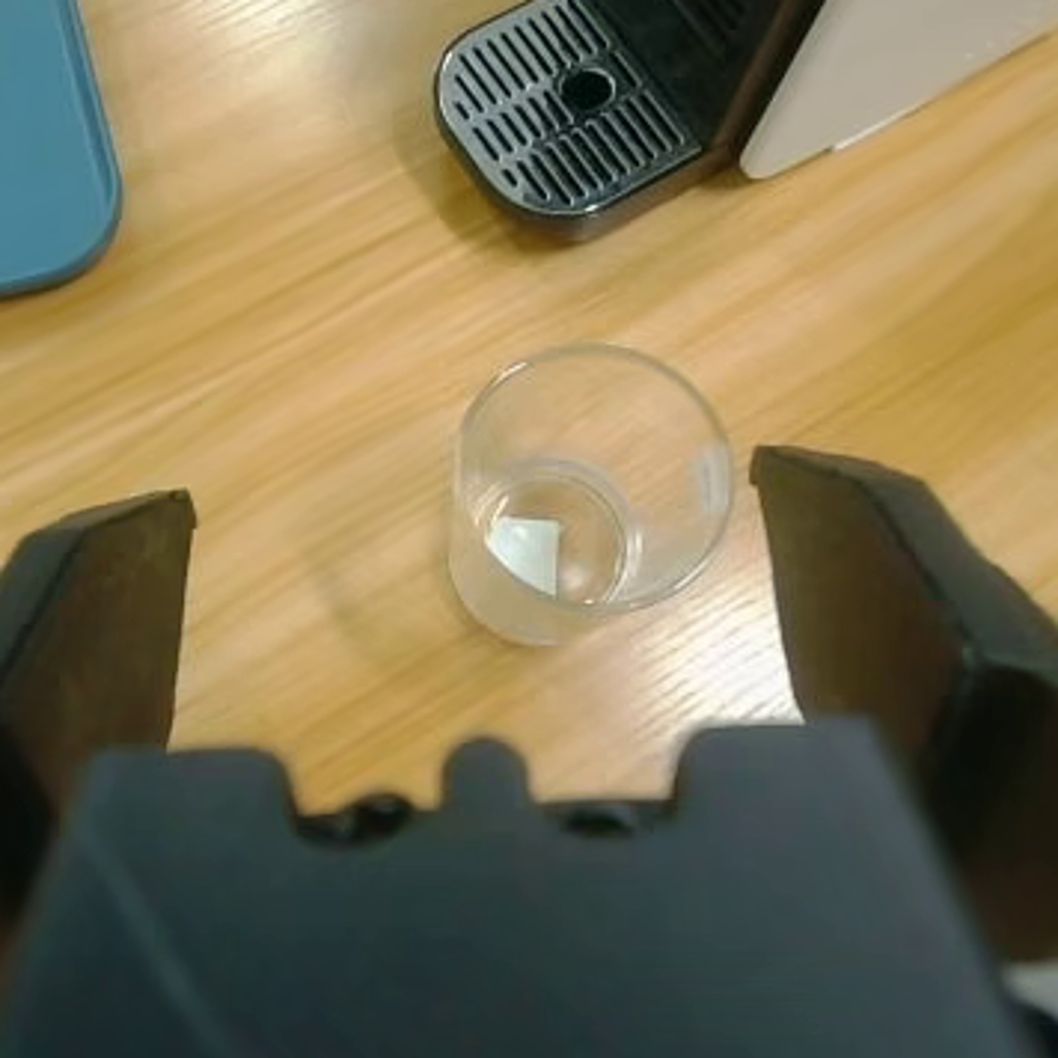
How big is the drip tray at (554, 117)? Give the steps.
Actual span ≈ 8.3 cm
Opposite edges: (486, 25), (622, 202)
Apparent span = √((622 - 486)² + (202 - 25)²) = 223 px
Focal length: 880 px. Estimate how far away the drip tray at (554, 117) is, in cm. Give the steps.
Depth = focal length × actual span / apparent span = 880 × 8.3 / 223 = 32.8 cm
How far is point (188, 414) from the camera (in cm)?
30.0
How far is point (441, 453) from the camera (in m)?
0.30
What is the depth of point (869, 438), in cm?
31.7
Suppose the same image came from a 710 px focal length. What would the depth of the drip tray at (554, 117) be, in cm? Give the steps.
Depth = focal length × actual span / apparent span = 710 × 8.3 / 223 = 26.4 cm
